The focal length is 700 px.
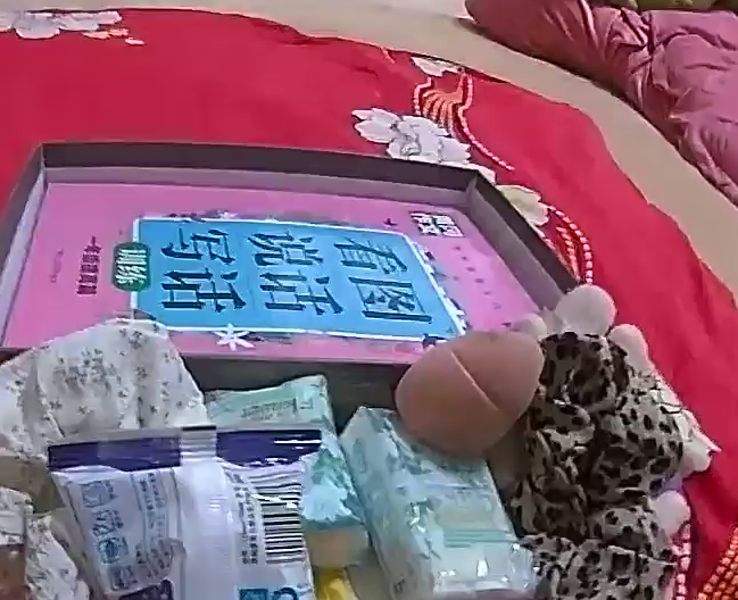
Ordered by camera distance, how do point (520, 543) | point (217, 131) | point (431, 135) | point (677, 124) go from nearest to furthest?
point (520, 543) → point (217, 131) → point (431, 135) → point (677, 124)

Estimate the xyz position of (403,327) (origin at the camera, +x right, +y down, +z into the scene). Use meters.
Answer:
(0.017, 0.013, 0.352)

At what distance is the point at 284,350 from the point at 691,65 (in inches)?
37.24

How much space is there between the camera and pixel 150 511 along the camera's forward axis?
0.17 m

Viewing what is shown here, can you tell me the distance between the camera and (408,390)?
9.57 inches

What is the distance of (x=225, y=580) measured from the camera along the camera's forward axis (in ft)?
0.54

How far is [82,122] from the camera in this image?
1.600 feet

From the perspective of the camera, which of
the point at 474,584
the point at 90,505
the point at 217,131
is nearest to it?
the point at 90,505

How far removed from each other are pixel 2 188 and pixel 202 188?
127 mm

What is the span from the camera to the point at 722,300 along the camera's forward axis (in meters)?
0.51

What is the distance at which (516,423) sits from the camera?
0.25m

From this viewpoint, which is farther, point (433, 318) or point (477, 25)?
point (477, 25)

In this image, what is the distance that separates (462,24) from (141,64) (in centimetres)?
77.9

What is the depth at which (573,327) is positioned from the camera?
282mm

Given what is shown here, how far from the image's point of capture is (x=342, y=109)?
2.009 feet

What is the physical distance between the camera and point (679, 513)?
27.1 centimetres

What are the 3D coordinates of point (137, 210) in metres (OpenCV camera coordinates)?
(-0.135, -0.056, 0.402)

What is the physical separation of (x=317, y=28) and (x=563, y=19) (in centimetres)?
46.3

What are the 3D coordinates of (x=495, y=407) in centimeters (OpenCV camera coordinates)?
(4.3, 3.4, 23.1)

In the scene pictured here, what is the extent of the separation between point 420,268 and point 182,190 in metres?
0.16

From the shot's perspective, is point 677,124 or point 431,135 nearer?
point 431,135

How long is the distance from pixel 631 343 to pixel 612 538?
3.37 inches

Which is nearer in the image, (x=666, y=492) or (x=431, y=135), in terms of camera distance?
(x=666, y=492)
